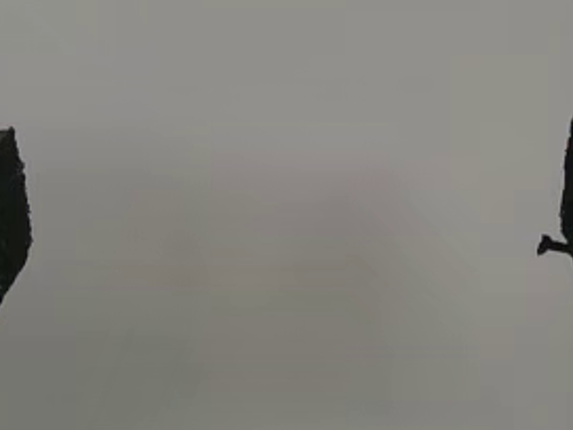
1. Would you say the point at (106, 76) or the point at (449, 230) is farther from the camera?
The point at (106, 76) is deeper.
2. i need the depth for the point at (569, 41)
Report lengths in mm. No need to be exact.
Maybe 361 millimeters.
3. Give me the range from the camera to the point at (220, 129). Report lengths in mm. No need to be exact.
346 millimeters.
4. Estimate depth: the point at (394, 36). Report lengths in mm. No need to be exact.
The depth is 369 millimeters.
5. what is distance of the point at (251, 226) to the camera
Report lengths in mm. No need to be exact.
I'd say 319 millimeters.
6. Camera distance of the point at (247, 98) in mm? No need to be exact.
Maybe 355 millimeters.
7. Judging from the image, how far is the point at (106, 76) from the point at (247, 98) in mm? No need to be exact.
Around 64 millimeters.
